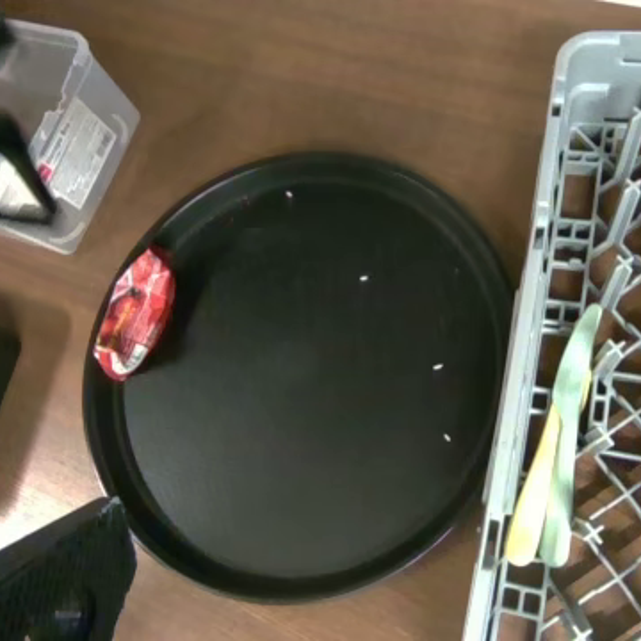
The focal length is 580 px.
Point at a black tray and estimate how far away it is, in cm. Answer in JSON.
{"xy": [291, 437], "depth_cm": 45.7}
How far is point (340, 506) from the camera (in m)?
0.434
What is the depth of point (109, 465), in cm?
46.6
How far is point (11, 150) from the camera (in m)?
0.334
